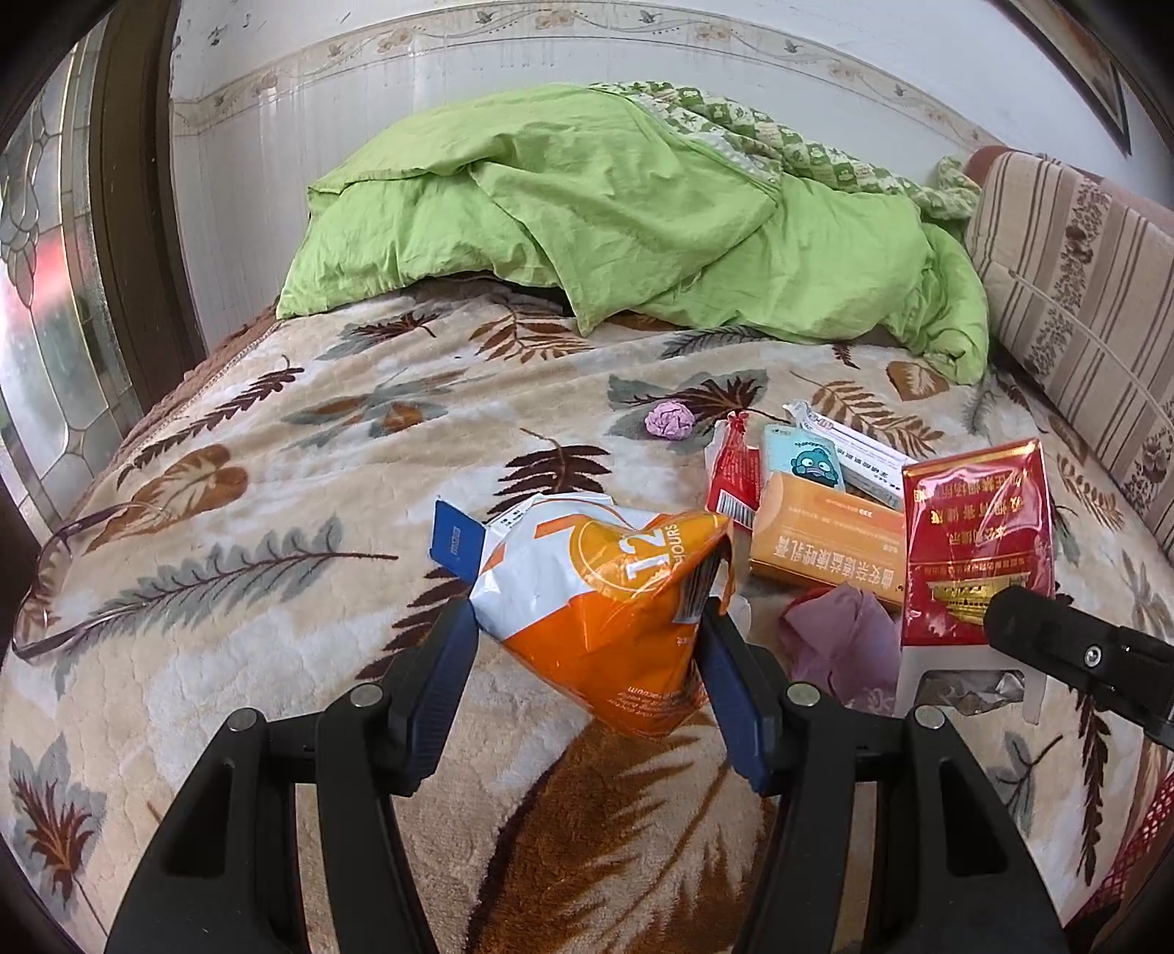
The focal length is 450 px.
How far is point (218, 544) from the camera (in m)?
0.211
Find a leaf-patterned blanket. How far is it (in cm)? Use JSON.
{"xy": [243, 470], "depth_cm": 26.9}
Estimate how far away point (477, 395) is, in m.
0.352
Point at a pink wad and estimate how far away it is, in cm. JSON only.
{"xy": [670, 419], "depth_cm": 31.0}
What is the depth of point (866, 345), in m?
0.538
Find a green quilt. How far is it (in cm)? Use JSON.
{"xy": [632, 221], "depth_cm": 42.9}
